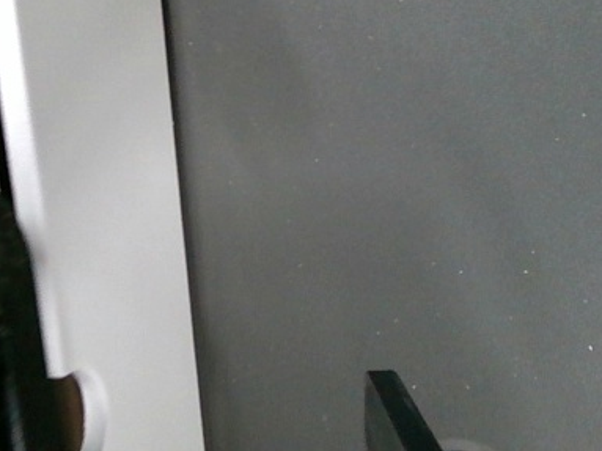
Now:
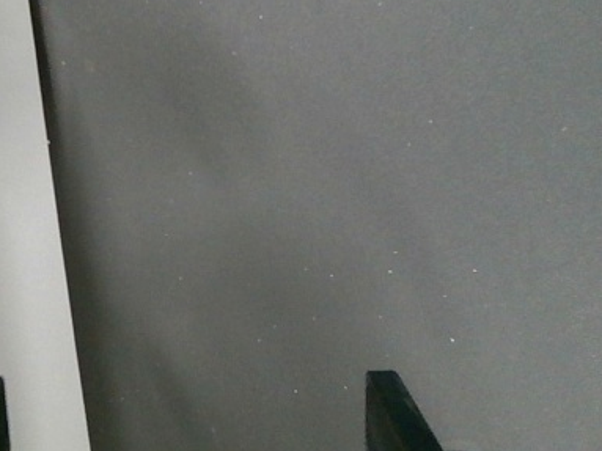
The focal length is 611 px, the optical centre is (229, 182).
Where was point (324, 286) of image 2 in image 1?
[451, 284]
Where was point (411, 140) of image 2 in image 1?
[559, 135]
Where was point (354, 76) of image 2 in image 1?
[500, 64]
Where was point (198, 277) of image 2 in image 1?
[318, 266]
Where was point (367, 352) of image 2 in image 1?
[493, 355]
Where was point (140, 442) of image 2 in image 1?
[248, 425]
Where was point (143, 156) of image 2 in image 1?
[268, 140]
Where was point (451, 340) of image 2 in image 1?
[589, 349]
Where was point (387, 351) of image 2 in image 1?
[515, 355]
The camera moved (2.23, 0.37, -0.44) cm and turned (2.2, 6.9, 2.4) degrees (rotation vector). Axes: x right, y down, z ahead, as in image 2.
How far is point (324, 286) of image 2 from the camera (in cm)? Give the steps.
Match in image 1: (451, 284)
Lens distortion: small
With the camera's turn undone = (451, 284) rotated by (-2.2, -6.9, -2.4) degrees = (376, 297)
Parallax in x = 376 - 324 = 52 px
Pixels from centre = 376 - 229 = 147 px
Depth = (focal length * move right - pixels from centre * move ahead) / parallax = (611 * 2.23 - 147 * (-0.44)) / 52 = (1362.53 - (-64.68)) / 52 = 1427.21 / 52 = 27.4 cm
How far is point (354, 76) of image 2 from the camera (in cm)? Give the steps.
Match in image 1: (500, 64)
Lens distortion: small
With the camera's turn undone = (500, 64) rotated by (-2.2, -6.9, -2.4) degrees = (410, 84)
Parallax in x = 410 - 354 = 56 px
Pixels from centre = 410 - 229 = 181 px
Depth = (focal length * move right - pixels from centre * move ahead) / parallax = (611 * 2.23 - 181 * (-0.44)) / 56 = (1362.53 - (-79.64)) / 56 = 1442.17 / 56 = 25.8 cm
